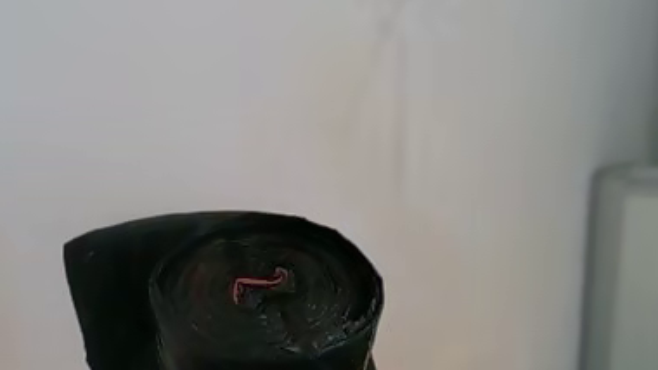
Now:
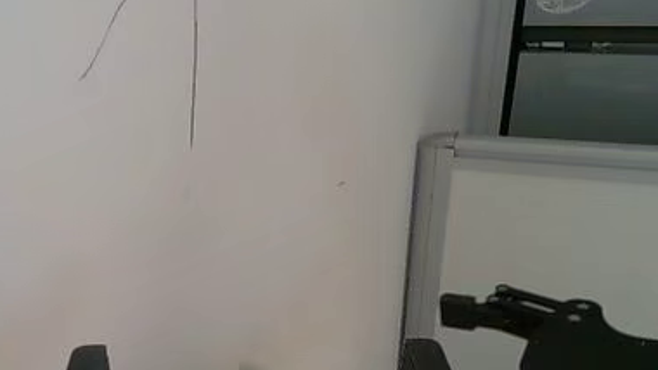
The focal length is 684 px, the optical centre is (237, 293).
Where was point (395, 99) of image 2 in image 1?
[568, 141]
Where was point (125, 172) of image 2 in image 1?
[352, 210]
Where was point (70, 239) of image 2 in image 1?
hidden
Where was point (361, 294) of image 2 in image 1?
[538, 306]
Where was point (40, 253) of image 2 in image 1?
hidden
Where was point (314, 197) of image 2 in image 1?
[491, 225]
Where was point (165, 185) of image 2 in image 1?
[377, 219]
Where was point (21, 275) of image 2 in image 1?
hidden
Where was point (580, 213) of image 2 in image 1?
out of view
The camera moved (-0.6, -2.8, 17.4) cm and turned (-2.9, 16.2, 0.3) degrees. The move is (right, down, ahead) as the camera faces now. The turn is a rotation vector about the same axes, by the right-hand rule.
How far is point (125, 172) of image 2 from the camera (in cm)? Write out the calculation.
Same point in image 1: (352, 210)
Lens distortion: small
Without the rotation = (352, 210) rotated by (2.9, -16.2, -0.3) degrees = (157, 175)
Disparity in x = 157 - 125 = 32 px
Pixels from centre = 157 - 237 = -80 px
Depth = (focal length * move right - pixels from centre * move ahead) / disparity = (684 * (-0.6) - (-80) * 17.4) / 32 = (-410.4 - (-1392)) / 32 = 981.6 / 32 = 30.7 cm
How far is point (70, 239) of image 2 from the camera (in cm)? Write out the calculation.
Same point in image 1: hidden, so can't triangulate
Estimated depth: about 28.5 cm
